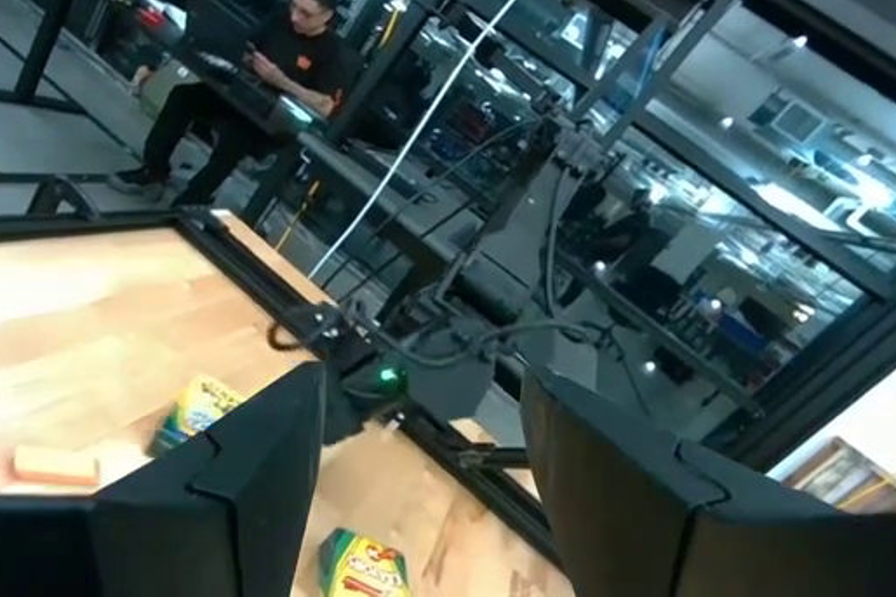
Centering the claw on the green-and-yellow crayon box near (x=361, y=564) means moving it 2 centimeters to the left and 32 centimeters down.
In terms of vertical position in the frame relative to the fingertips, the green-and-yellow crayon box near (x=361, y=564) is further down.
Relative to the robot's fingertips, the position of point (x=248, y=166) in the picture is higher.
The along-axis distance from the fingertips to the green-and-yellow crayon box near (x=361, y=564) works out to 27 centimeters.
